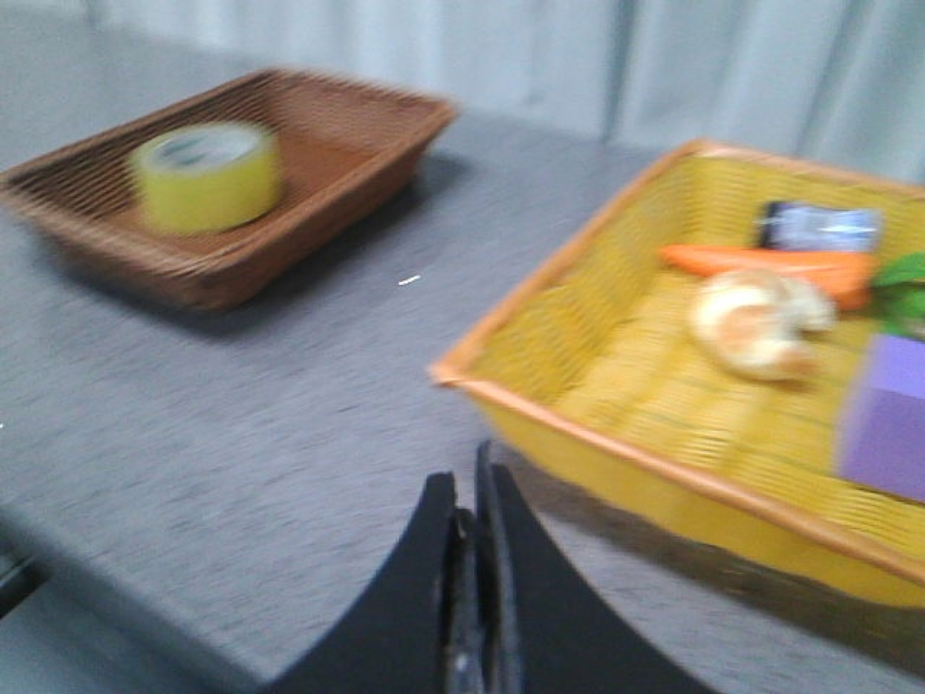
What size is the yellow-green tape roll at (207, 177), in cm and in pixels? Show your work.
Actual size ≈ 11.6 cm
Edges: (135, 190), (279, 165)
Size in the image = √((279 − 135)² + (190 − 165)²) = 146 px
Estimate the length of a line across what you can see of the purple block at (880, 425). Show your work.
Actual size ≈ 8.1 cm
Edges: (880, 336), (880, 489)
Size in the image = 489 − 336 = 153 px
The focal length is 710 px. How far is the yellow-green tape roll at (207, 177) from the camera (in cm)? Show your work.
Depth = focal length × actual size / size in the image = 710 × 11.6 / 146 = 56.4 cm
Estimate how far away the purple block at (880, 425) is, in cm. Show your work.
Depth = focal length × actual size / size in the image = 710 × 8.1 / 153 = 37.6 cm
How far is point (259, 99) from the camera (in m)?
0.741
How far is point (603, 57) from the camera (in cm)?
73.5
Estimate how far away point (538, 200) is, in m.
0.669
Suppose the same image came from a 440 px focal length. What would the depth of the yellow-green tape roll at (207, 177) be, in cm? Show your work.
Depth = focal length × actual size / size in the image = 440 × 11.6 / 146 = 35.0 cm
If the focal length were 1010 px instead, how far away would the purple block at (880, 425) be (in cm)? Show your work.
Depth = focal length × actual size / size in the image = 1010 × 8.1 / 153 = 53.5 cm
